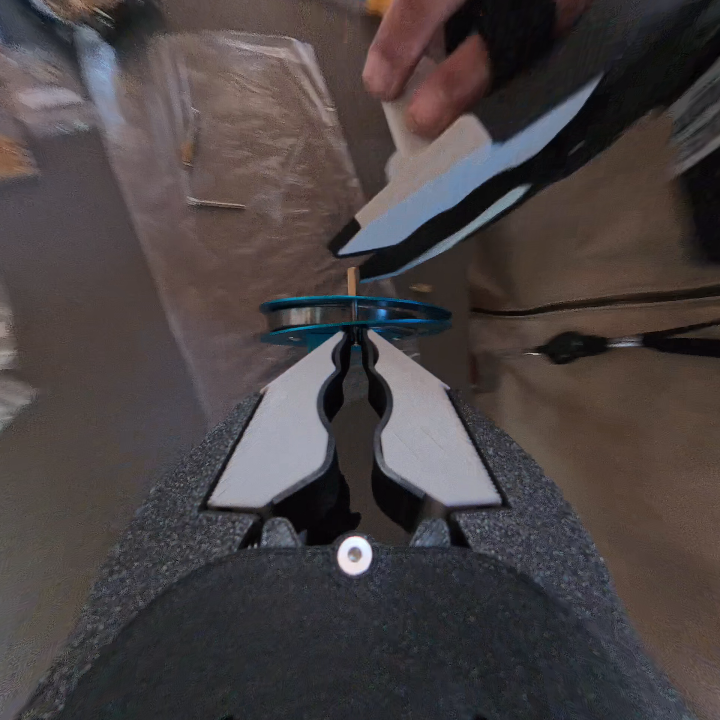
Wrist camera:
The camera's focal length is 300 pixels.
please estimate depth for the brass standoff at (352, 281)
About 0.150 m from the camera.

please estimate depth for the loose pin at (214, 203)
0.232 m.

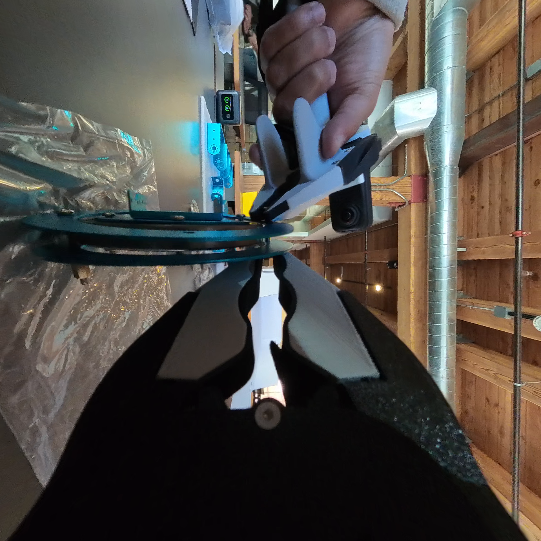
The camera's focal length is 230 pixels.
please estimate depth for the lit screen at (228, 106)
About 0.598 m from the camera.

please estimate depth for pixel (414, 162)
2.775 m.

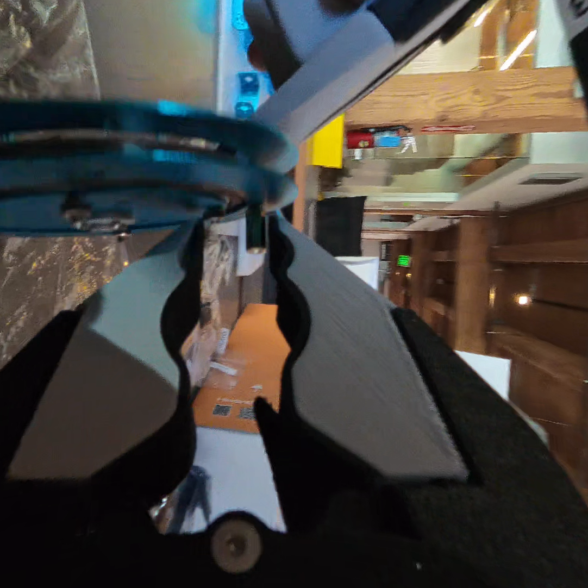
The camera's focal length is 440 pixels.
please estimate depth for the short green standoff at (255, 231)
About 0.142 m from the camera.

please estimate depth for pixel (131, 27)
0.246 m.

